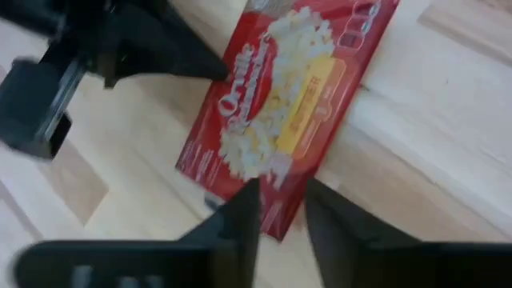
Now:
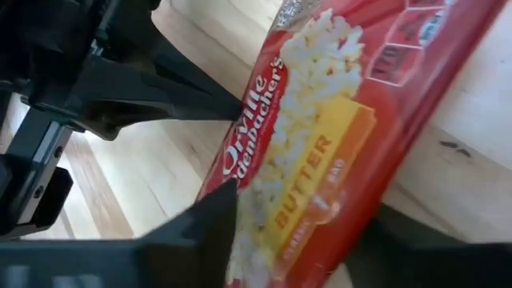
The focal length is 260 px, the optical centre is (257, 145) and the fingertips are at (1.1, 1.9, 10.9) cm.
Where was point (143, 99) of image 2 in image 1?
[161, 48]
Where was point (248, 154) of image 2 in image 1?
[250, 97]
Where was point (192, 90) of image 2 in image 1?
[198, 48]
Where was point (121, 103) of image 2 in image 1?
[139, 50]
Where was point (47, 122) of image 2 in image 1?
[68, 60]
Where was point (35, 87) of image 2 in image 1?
[67, 22]
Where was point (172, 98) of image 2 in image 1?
[181, 52]
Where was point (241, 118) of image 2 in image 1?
[230, 76]
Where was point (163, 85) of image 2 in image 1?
[178, 40]
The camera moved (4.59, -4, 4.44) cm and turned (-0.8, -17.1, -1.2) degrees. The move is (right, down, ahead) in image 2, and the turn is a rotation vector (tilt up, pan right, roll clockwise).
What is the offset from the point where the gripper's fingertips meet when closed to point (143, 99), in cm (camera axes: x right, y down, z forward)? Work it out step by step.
In image 1: (161, 48)
Lens distortion: small
Without the rotation = (161, 48) rotated by (0.8, 17.1, 1.2) degrees = (244, 49)
Shift in x = 244 - 143 = 101 px
Pixels from centre = 244 - 257 = -13 px
Depth = (focal length * move right - pixels from centre * move ahead) / shift = (260 * 4.59 - (-13) * 4.44) / 101 = (1193.4 - (-57.72)) / 101 = 1251.12 / 101 = 12.4 cm
Right of the camera = (x - centre x) * depth / focal length = (143 - 257) * 12.4 / 260 = -5.4 cm
Down from the camera = (y - centre y) * depth / focal length = (99 - 145) * 12.4 / 260 = -2.2 cm
Offset = (right, down, depth) - fingertips = (-5.4, -2.2, 12.4) - (1.1, 1.9, 10.9) = (-6.5, -4.1, 1.5) cm
Is that point where the fingertips would close? no
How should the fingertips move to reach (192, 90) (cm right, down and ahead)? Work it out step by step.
In image 1: (198, 48)
Lens distortion: small
Without the rotation = (198, 48) rotated by (0.8, 17.1, 1.2) degrees = (279, 46)
Shift in x = 279 - 192 = 87 px
Pixels from centre = 279 - 257 = 22 px
Depth = (focal length * move right - pixels from centre * move ahead) / shift = (260 * 4.59 - 22 * 4.44) / 87 = (1193.4 - 97.68) / 87 = 1095.72 / 87 = 12.6 cm
Right of the camera = (x - centre x) * depth / focal length = (192 - 257) * 12.6 / 260 = -3.1 cm
Down from the camera = (y - centre y) * depth / focal length = (90 - 145) * 12.6 / 260 = -2.7 cm
Offset = (right, down, depth) - fingertips = (-3.1, -2.7, 12.6) - (1.1, 1.9, 10.9) = (-4.2, -4.6, 1.7) cm
Is that point where the fingertips would close? no
